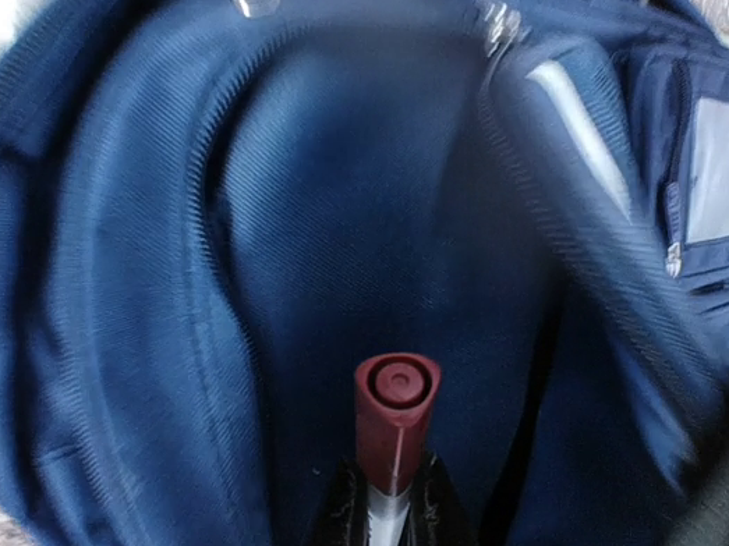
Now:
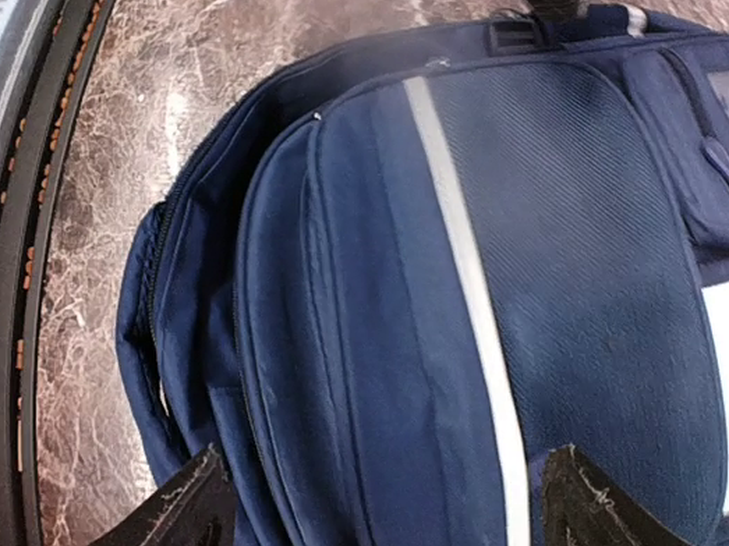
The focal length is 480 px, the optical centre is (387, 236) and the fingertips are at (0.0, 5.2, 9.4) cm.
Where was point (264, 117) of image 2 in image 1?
[130, 0]
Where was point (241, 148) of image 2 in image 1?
[84, 57]
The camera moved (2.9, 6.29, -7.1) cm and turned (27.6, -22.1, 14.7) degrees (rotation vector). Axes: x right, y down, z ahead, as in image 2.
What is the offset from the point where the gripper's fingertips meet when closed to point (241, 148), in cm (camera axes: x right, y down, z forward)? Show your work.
Same point in image 1: (84, 57)
Lens distortion: large, but it has little effect on this depth
Without the rotation = (84, 57) rotated by (-27.6, 22.1, -14.7) degrees = (305, 352)
Shift in y = 352 − 148 = 204 px
Pixels from centre = 352 − 236 = 116 px
Depth = (focal length × move down − pixels from centre × move ahead) / shift = (480 × 6.29 − 116 × (-7.1)) / 204 = (3019.2 − (-823.6)) / 204 = 3842.8 / 204 = 18.8 cm
Right of the camera ≈ -5.9 cm
Down from the camera ≈ -3.6 cm
From the fingertips = (right, down, depth) − fingertips = (-5.9, -3.6, 18.8) − (0.0, 5.2, 9.4) = (-5.9, -8.8, 9.4) cm
Would closing now pinch that exact spot? no
